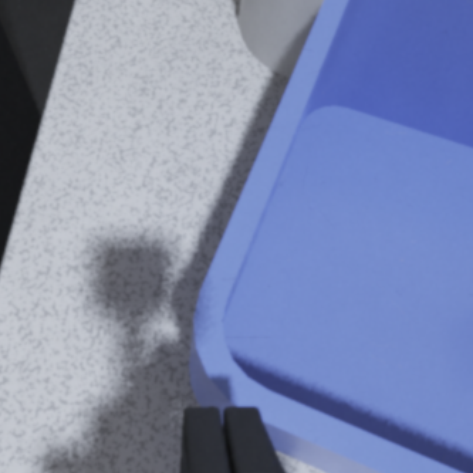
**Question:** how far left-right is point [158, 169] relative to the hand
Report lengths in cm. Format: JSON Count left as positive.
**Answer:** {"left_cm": 1.6}

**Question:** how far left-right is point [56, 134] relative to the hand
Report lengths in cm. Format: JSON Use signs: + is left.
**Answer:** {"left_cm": 6.9}

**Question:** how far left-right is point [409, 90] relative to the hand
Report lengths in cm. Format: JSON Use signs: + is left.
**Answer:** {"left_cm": -10.0}

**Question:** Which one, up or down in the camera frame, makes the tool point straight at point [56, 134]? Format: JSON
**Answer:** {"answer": "up"}

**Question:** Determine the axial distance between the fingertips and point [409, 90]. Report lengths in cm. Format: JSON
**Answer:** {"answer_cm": 15.6}

